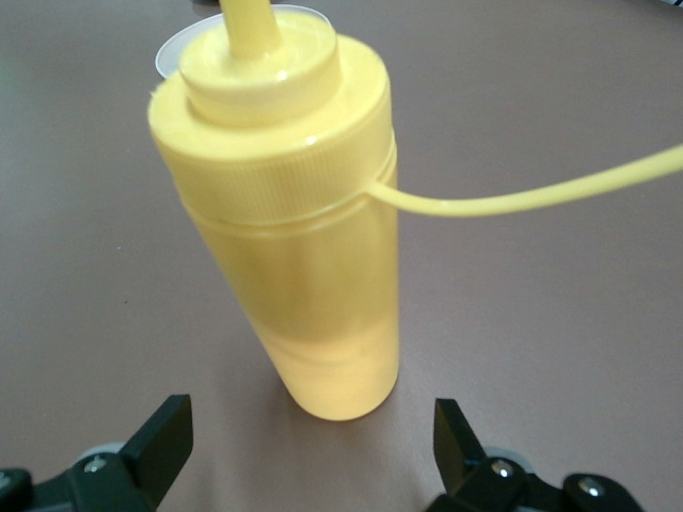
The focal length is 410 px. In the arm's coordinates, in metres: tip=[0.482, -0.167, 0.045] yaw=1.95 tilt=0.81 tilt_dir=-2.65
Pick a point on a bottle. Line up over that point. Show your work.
Bottle: at (294, 244)
Spot straight below the gripper: (334, 443)
Gap right in the image ≈ 0.009 m (measured in the arm's xy plane; from this camera angle, the point appears left of the landing spot)
Gap up in the image ≈ 0.011 m
Image right, in the arm's axes = (cos(yaw), sin(yaw)) = (cos(1.95), sin(1.95)) = (-0.370, 0.929)
Image up, in the arm's axes = (-sin(yaw), cos(yaw)) = (-0.929, -0.370)
Move = gap right × image right + gap up × image up = 0.009 × (-0.370, 0.929) + 0.011 × (-0.929, -0.370) = (-0.014, 0.004) m
New position = tip + move = (0.482, -0.167) + (-0.014, 0.004) = (0.468, -0.163) m
Distance to move = √((-0.014)² + 0.004²) = 0.015 m
Lined up before the move (within 0.02 m)? 0.015 < 0.02, so yes
